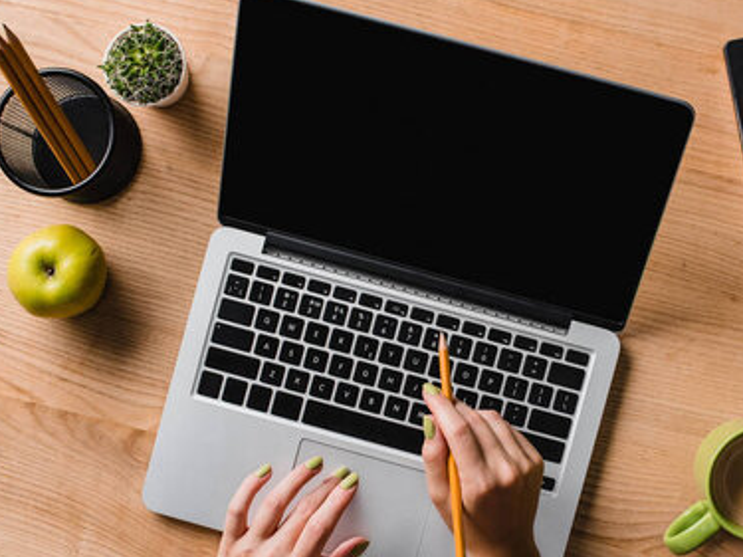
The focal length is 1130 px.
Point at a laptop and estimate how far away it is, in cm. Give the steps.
Location: (407, 264)
Edges: (216, 526), (531, 62)
Apparent span = √((531 − 216)² + (526 − 62)²) = 561 px
True span ≈ 39.9 cm
Depth = focal length × true span ÷ apparent span = 1130 × 39.9 ÷ 561 = 80.4 cm
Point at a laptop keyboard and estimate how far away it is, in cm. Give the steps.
Location: (375, 359)
Edges: (212, 332), (577, 399)
Apparent span = √((577 − 212)² + (399 − 332)²) = 371 px
True span ≈ 26.7 cm
Depth = focal length × true span ÷ apparent span = 1130 × 26.7 ÷ 371 = 81.3 cm
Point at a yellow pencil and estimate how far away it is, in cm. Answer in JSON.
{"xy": [452, 468], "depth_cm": 77.9}
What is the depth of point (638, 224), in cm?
78.0
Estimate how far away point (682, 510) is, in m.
0.845
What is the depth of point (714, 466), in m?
0.811
